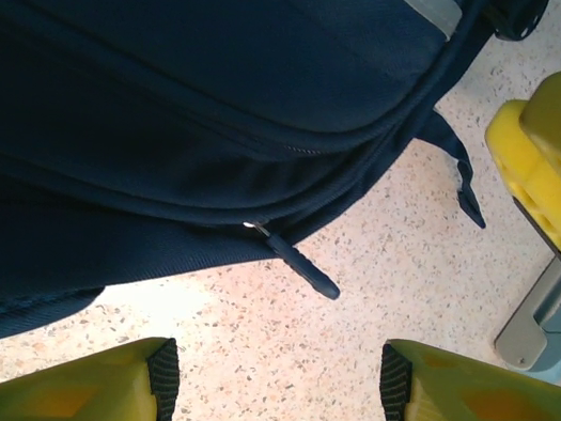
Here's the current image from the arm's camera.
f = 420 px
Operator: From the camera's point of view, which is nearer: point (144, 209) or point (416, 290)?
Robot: point (144, 209)
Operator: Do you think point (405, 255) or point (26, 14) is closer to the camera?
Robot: point (26, 14)
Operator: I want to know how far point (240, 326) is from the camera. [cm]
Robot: approx. 22.1 cm
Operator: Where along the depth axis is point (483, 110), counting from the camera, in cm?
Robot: approx. 27.6 cm
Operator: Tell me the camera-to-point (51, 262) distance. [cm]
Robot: approx. 11.1 cm
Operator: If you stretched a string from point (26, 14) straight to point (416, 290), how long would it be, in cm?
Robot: approx. 27.9 cm
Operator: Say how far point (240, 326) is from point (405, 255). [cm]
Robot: approx. 12.3 cm
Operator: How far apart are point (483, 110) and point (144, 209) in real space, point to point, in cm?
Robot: approx. 24.3 cm
